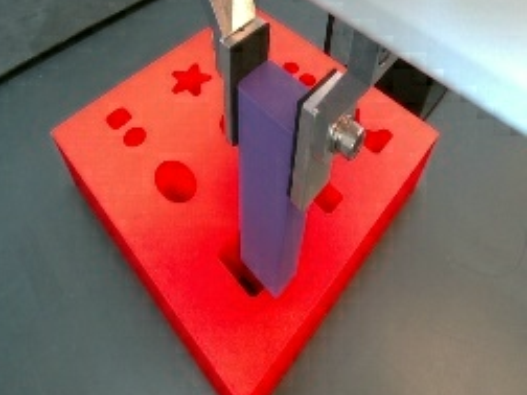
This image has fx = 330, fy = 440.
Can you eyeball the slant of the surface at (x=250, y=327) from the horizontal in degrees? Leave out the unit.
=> 1
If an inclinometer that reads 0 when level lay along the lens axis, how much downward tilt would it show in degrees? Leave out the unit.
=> 49
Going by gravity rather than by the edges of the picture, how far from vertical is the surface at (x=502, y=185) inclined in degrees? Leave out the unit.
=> 90
